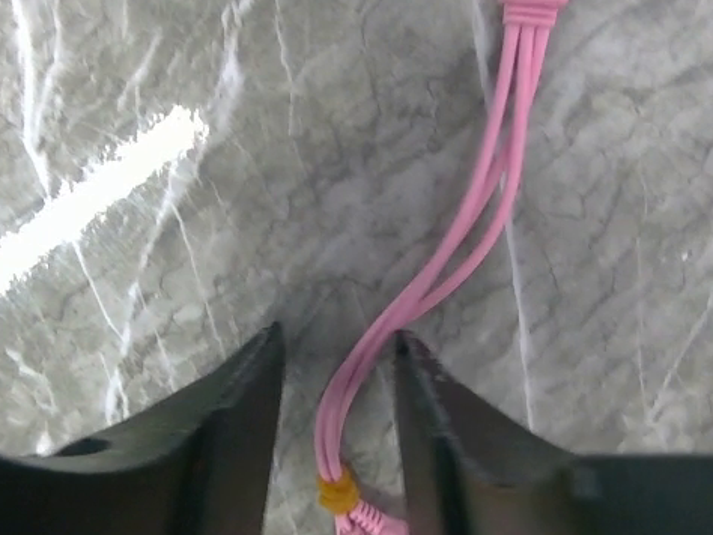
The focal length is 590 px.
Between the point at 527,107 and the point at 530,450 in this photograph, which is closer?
the point at 530,450

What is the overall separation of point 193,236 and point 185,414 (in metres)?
0.065

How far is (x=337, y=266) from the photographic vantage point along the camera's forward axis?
15.0 centimetres

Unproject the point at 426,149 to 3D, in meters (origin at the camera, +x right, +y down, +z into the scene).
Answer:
(0.017, -0.029, 0.145)

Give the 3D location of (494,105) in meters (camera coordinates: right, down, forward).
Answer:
(0.033, -0.039, 0.141)

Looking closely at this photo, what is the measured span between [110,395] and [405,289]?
8.2 cm

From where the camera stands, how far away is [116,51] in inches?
5.18

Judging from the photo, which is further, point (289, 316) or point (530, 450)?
point (289, 316)

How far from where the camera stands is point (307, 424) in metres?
0.161

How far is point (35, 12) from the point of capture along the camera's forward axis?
128 millimetres

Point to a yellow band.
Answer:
(334, 493)

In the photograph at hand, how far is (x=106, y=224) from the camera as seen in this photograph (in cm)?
14.1

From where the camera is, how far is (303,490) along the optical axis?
16.7 cm

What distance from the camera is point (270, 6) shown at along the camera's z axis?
13.3 cm

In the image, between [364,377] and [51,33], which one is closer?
[51,33]

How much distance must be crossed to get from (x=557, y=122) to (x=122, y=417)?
0.444 feet

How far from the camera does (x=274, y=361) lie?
0.425 ft
